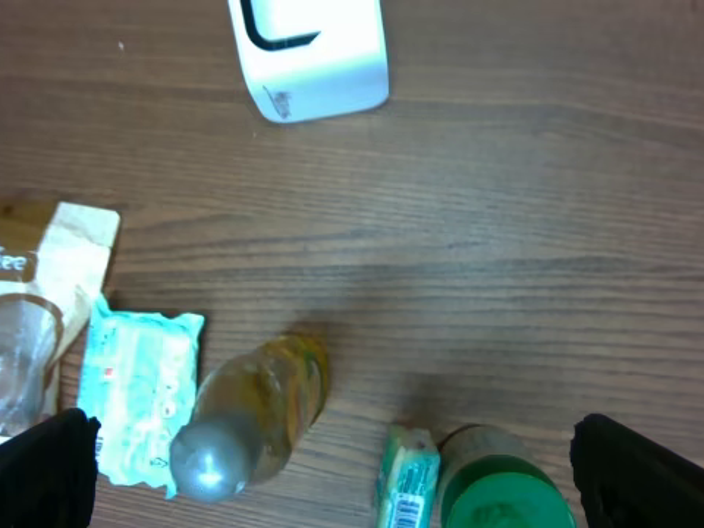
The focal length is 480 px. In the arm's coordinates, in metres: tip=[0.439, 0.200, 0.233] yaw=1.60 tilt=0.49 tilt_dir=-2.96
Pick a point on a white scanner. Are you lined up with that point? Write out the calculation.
White scanner: pixel (310, 41)
Spot straight below the gripper: (374, 330)
Gap right in the picture ≈ -0.038 m
Gap up in the picture ≈ 0.174 m
Picture right, in the arm's axes = (cos(yaw), sin(yaw)) = (cos(1.60), sin(1.60)) = (-0.029, 1.000)
Picture up, in the arm's axes = (-sin(yaw), cos(yaw)) = (-1.000, -0.029)
Move = gap right × picture right + gap up × picture up = -0.038 × (-0.029, 1.000) + 0.174 × (-1.000, -0.029) = (-0.173, -0.043) m
New position = tip + move = (0.439, 0.200) + (-0.173, -0.043) = (0.266, 0.157) m
Length of the move = √((-0.173)² + (-0.043)²) = 0.178 m
Lined up (within 0.02 m)? 0.178 ≥ 0.02, so no
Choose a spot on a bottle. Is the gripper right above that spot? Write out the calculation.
Bottle: pixel (264, 393)
Spot straight below the gripper: (374, 330)
Gap right in the picture ≈ -0.046 m
Gap up in the picture ≈ -0.018 m
Picture right, in the arm's axes = (cos(yaw), sin(yaw)) = (cos(1.60), sin(1.60)) = (-0.029, 1.000)
Picture up, in the arm's axes = (-sin(yaw), cos(yaw)) = (-1.000, -0.029)
Move = gap right × picture right + gap up × picture up = -0.046 × (-0.029, 1.000) + (-0.018) × (-1.000, -0.029) = (0.019, -0.045) m
New position = tip + move = (0.439, 0.200) + (0.019, -0.045) = (0.458, 0.155) m
Length of the move = √(0.019² + (-0.045)²) = 0.049 m
Lined up (within 0.02 m)? 0.049 ≥ 0.02, so no
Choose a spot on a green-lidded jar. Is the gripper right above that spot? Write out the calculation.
Green-lidded jar: pixel (499, 493)
Spot straight below the gripper: (374, 330)
Gap right in the picture ≈ 0.065 m
Gap up in the picture ≈ -0.073 m
Picture right, in the arm's axes = (cos(yaw), sin(yaw)) = (cos(1.60), sin(1.60)) = (-0.029, 1.000)
Picture up, in the arm's axes = (-sin(yaw), cos(yaw)) = (-1.000, -0.029)
Move = gap right × picture right + gap up × picture up = 0.065 × (-0.029, 1.000) + (-0.073) × (-1.000, -0.029) = (0.071, 0.067) m
New position = tip + move = (0.439, 0.200) + (0.071, 0.067) = (0.510, 0.267) m
Length of the move = √(0.071² + 0.067²) = 0.098 m
Lined up (within 0.02 m)? 0.098 ≥ 0.02, so no
